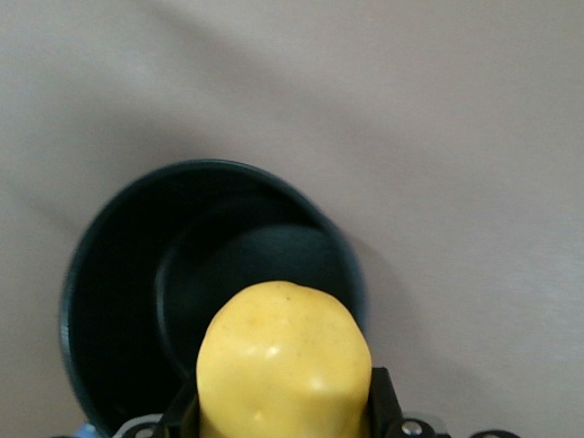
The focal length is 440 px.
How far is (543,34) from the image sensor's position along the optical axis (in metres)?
0.271

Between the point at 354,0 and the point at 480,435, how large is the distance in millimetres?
284

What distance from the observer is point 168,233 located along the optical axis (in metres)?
0.309

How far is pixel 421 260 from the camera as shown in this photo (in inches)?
10.98

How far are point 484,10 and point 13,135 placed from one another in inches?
14.53

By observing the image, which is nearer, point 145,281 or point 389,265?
point 389,265

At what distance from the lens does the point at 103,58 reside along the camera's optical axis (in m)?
0.351

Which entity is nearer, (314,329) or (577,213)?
(314,329)

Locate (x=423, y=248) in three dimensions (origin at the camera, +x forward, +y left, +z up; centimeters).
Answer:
(27.9, -8.6, -1.9)

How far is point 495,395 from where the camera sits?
261 mm

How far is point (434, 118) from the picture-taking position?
0.932 ft

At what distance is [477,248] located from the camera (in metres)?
0.271

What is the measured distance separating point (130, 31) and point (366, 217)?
0.763ft

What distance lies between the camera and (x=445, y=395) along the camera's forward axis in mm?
268

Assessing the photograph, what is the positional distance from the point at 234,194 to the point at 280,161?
0.039 metres

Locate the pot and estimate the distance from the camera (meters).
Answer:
(134,297), 0.299 meters

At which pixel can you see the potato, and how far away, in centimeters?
[282, 388], 12.2 centimeters

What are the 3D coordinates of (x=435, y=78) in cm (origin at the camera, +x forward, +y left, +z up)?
(28.6, -9.5, 9.3)

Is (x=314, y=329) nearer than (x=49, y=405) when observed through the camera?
Yes
